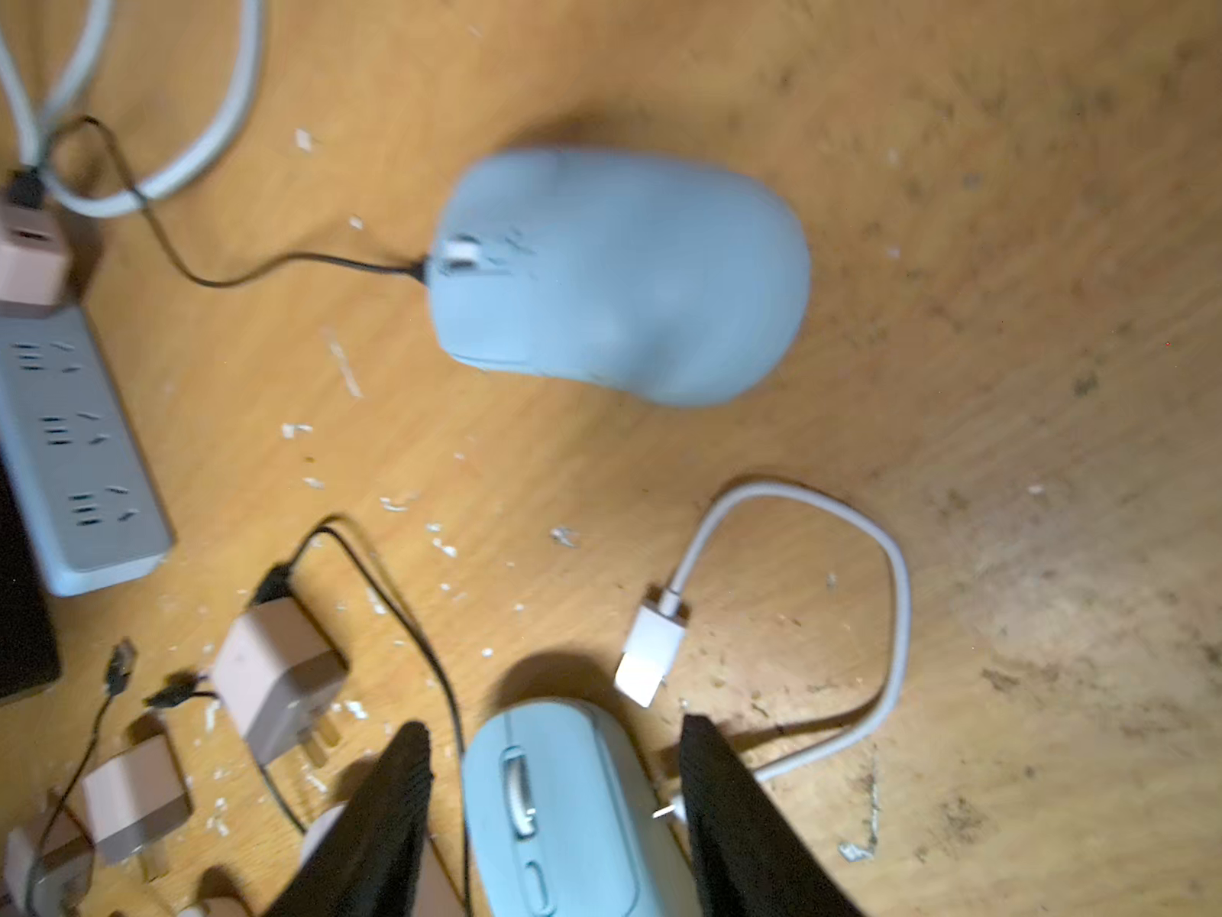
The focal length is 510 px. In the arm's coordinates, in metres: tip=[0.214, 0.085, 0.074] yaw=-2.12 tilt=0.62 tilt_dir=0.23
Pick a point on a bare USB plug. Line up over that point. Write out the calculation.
Bare USB plug: pixel (650, 651)
Going straight down, the gripper lands at: (639, 631)
Offset right in the image ≈ 0.003 m
Offset up in the image ≈ -0.005 m
Image right, in the arm's axes = (cos(yaw), sin(yaw)) = (cos(-2.12), sin(-2.12)) = (-0.522, -0.853)
Image up, in the arm's axes = (-sin(yaw), cos(yaw)) = (0.853, -0.522)
Move = offset right × image right + offset up × image up = 0.003 × (-0.522, -0.853) + (-0.005) × (0.853, -0.522) = (-0.006, 0.000) m
New position = tip + move = (0.214, 0.085) + (-0.006, 0.000) = (0.208, 0.085) m
Distance to move = √((-0.006)² + 0.000²) = 0.006 m
Lined up already (within 0.02 m)? 0.006 < 0.02, so yes
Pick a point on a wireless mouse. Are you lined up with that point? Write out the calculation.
Wireless mouse: pixel (615, 273)
Going straight down, the gripper lands at: (639, 631)
Offset right in the image ≈ 0.001 m
Offset up in the image ≈ 0.090 m
Image right, in the arm's axes = (cos(yaw), sin(yaw)) = (cos(-2.12), sin(-2.12)) = (-0.522, -0.853)
Image up, in the arm's axes = (-sin(yaw), cos(yaw)) = (0.853, -0.522)
Move = offset right × image right + offset up × image up = 0.001 × (-0.522, -0.853) + 0.090 × (0.853, -0.522) = (0.076, -0.048) m
New position = tip + move = (0.214, 0.085) + (0.076, -0.048) = (0.290, 0.037) m
Distance to move = √(0.076² + (-0.048)²) = 0.090 m
Lined up (within 0.02 m)? 0.090 ≥ 0.02, so no
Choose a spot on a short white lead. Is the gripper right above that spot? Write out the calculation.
Short white lead: pixel (906, 611)
Going straight down, the gripper lands at: (639, 631)
Offset right in the image ≈ 0.065 m
Offset up in the image ≈ 0.014 m
Image right, in the arm's axes = (cos(yaw), sin(yaw)) = (cos(-2.12), sin(-2.12)) = (-0.522, -0.853)
Image up, in the arm's axes = (-sin(yaw), cos(yaw)) = (0.853, -0.522)
Move = offset right × image right + offset up × image up = 0.065 × (-0.522, -0.853) + 0.014 × (0.853, -0.522) = (-0.022, -0.063) m
New position = tip + move = (0.214, 0.085) + (-0.022, -0.063) = (0.192, 0.022) m
Distance to move = √((-0.022)² + (-0.063)²) = 0.067 m
Lined up (within 0.02 m)? 0.067 ≥ 0.02, so no
